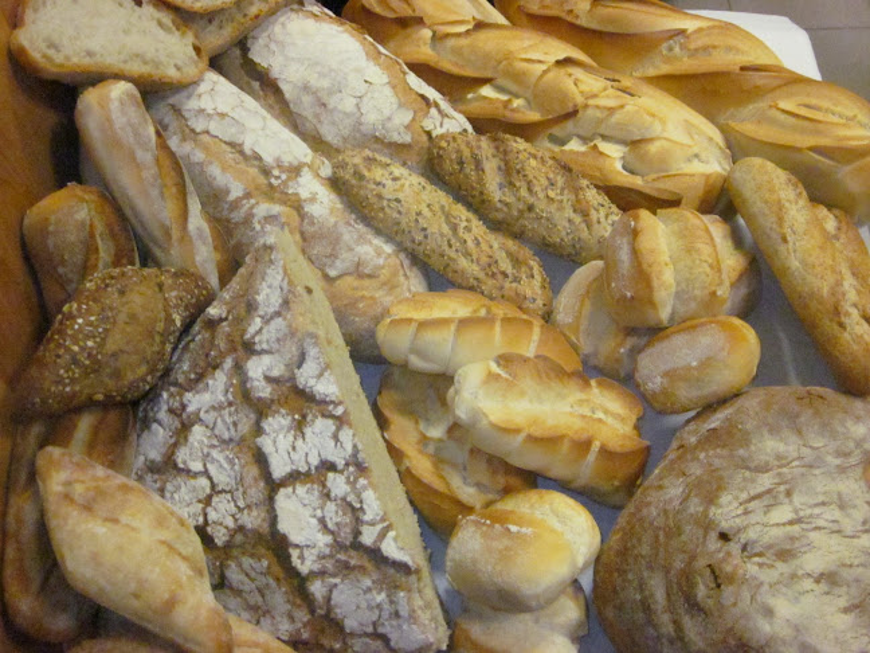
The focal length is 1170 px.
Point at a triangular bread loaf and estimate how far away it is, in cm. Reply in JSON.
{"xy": [289, 470], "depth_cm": 67.4}
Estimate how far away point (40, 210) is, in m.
0.688
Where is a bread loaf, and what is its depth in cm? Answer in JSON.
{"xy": [282, 198], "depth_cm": 76.9}
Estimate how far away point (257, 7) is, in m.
0.805
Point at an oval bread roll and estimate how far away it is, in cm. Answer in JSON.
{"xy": [465, 332], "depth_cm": 70.9}
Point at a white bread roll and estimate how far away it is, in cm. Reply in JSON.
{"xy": [553, 423], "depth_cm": 69.6}
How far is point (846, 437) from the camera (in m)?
0.684
